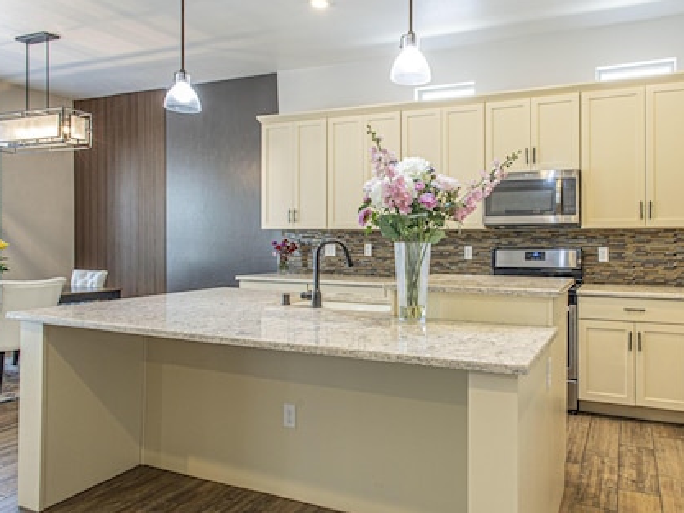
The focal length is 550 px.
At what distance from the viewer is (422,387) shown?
2.16m

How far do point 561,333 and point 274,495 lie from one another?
1.50m

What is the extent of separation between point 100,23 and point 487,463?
4570 mm

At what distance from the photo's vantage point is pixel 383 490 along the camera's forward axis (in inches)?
89.3

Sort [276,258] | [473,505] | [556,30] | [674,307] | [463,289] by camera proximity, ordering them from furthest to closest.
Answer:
[276,258] > [556,30] > [674,307] > [463,289] > [473,505]

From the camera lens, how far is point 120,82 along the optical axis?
6258mm

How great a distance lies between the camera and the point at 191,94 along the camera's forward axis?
130 inches

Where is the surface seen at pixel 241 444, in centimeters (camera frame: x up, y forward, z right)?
(-90, 265, -47)

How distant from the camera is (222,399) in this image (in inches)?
106

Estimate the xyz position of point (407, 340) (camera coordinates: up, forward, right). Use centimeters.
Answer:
(-28, 179, 22)

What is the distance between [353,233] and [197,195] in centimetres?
186

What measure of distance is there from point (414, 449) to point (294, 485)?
655 mm

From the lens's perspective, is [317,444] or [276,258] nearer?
[317,444]

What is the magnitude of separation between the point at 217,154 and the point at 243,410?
12.7 ft

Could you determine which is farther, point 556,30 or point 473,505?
point 556,30

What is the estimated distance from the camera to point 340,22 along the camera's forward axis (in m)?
4.40

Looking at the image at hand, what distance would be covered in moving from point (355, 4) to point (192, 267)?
3.28 metres

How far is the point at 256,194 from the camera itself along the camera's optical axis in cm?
574

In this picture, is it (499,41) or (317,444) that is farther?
(499,41)

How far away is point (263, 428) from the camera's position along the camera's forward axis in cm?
257

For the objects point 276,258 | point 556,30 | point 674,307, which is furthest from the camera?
point 276,258

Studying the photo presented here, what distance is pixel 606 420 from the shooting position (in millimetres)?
3591

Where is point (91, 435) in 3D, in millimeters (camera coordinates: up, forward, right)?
(-855, 2721, -1181)
